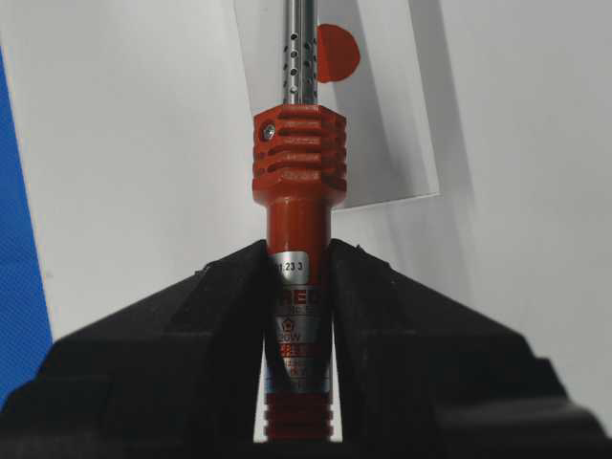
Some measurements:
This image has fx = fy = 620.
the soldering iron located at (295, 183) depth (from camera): 15.1 cm
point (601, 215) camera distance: 20.3 cm
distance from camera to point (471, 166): 20.7 cm
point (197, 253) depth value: 21.5 cm
